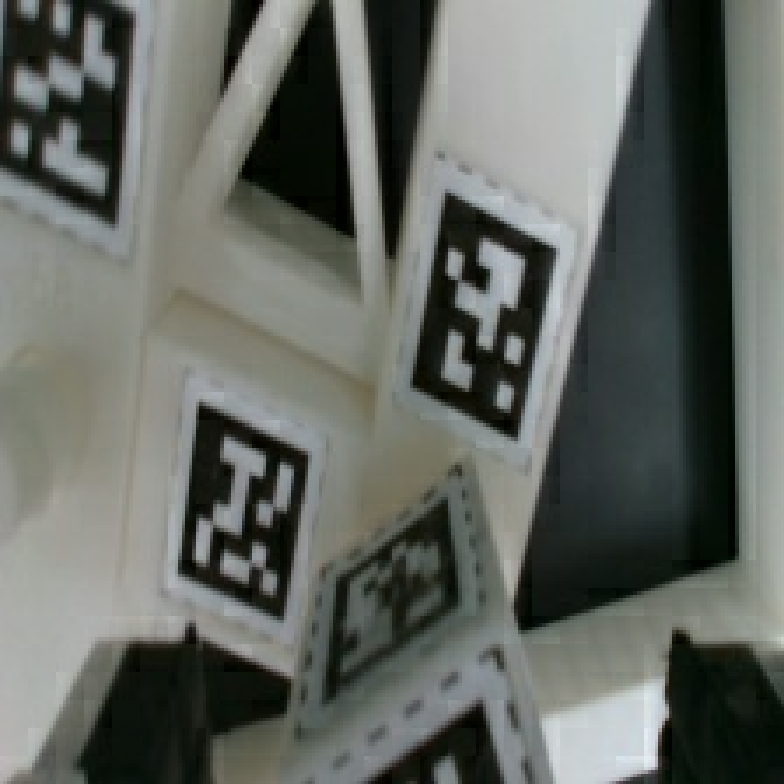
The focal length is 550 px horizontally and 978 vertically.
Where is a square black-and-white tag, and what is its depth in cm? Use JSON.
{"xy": [250, 477], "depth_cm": 9.7}
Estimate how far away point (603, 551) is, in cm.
21.2
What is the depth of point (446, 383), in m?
0.094
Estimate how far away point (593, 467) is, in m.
0.206
